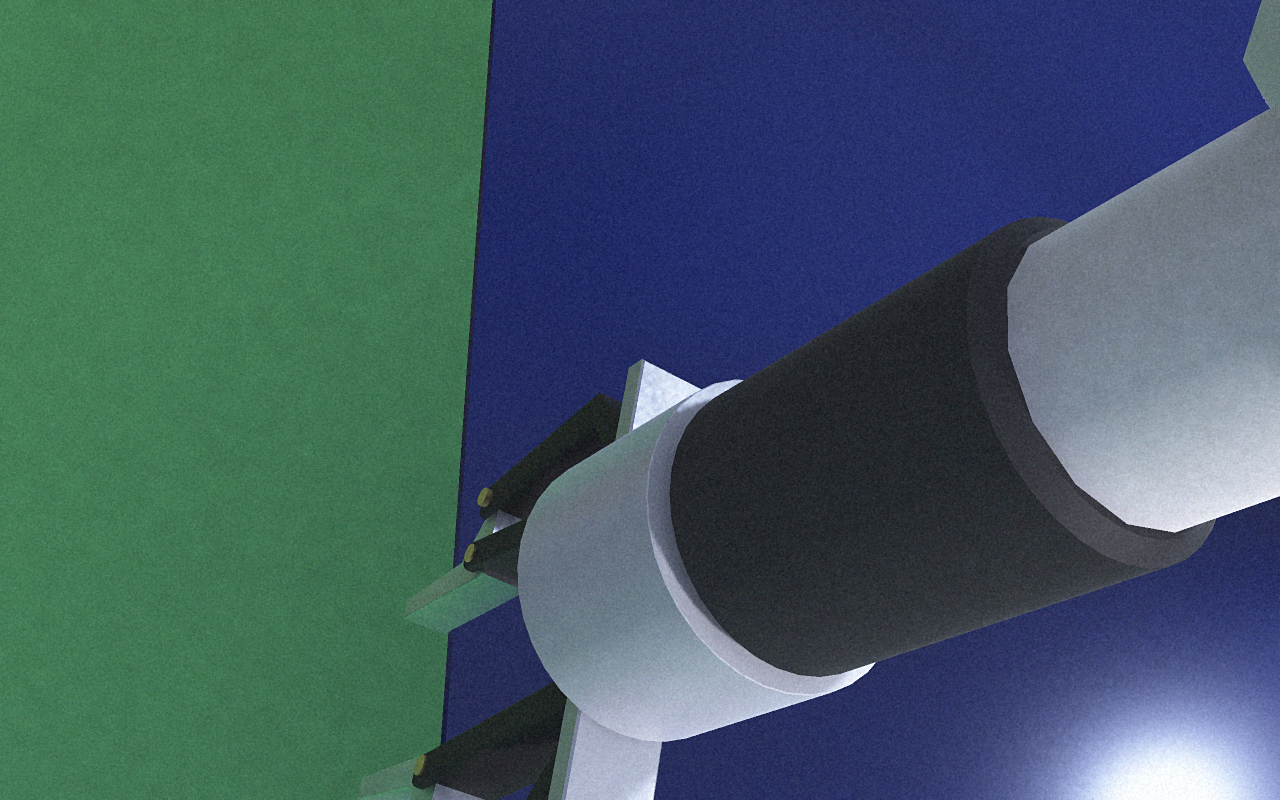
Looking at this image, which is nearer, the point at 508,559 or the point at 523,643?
the point at 508,559

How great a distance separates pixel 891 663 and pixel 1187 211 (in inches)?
15.64

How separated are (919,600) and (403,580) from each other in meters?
1.05

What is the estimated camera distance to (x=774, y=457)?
22.2 centimetres

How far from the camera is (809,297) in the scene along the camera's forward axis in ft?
2.08

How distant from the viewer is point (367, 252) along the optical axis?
1394mm

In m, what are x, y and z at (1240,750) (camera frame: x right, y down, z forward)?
(0.217, 0.127, 0.541)

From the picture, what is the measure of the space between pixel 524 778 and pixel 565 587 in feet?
0.23

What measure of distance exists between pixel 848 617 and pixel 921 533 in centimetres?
2.5

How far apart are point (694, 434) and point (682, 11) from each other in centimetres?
50.6

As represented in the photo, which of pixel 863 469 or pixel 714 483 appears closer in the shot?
pixel 863 469

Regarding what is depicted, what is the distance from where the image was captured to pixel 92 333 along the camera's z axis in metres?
1.34

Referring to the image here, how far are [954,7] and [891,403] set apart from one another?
56.5cm

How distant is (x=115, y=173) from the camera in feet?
4.69

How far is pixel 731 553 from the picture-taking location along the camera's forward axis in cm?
23.1

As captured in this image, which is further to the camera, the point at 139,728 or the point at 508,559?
the point at 139,728

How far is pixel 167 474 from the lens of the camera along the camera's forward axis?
1271 millimetres

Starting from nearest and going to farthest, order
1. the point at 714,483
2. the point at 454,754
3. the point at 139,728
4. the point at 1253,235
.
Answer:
the point at 1253,235, the point at 714,483, the point at 454,754, the point at 139,728

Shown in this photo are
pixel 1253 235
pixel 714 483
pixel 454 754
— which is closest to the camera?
pixel 1253 235

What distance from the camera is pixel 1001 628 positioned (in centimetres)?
56.1

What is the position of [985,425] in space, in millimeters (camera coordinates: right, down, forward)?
(44, 3, 191)

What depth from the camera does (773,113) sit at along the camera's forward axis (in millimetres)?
683

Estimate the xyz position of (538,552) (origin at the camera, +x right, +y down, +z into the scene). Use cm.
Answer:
(-1.8, 2.8, 27.1)
